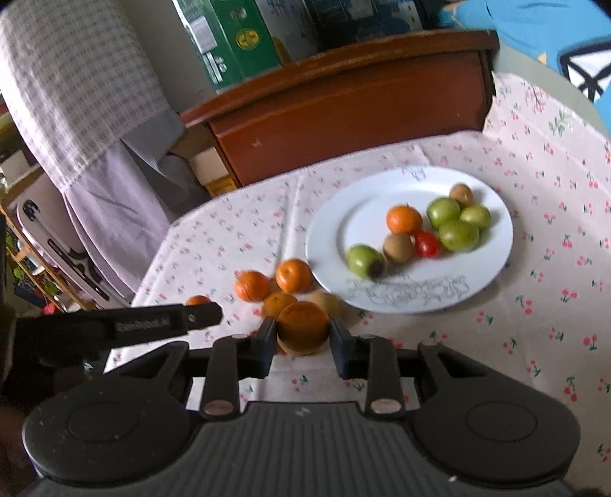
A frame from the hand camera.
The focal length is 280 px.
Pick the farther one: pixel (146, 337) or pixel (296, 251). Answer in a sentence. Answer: Pixel (296, 251) is the more distant one.
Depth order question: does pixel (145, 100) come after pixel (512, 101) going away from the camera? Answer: yes
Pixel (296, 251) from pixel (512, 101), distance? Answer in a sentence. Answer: They're about 13.8 inches apart.
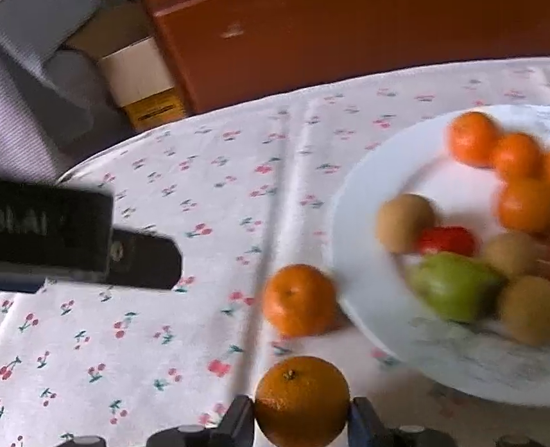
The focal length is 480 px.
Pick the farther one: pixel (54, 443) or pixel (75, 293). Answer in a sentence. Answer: Pixel (75, 293) is the more distant one.
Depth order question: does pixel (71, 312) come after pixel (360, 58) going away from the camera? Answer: no
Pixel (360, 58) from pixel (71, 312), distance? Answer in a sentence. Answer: They're about 11.2 inches apart.
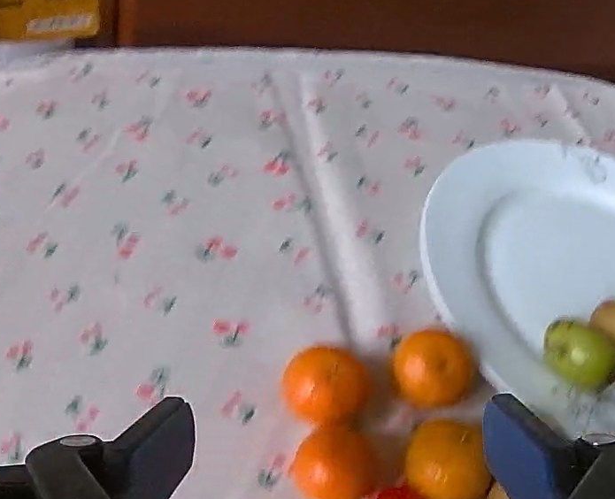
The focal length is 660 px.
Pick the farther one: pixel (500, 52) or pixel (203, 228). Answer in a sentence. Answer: Pixel (500, 52) is the more distant one.
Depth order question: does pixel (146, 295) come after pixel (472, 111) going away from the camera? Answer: no
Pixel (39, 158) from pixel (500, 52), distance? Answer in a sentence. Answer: They're about 12.1 inches apart.
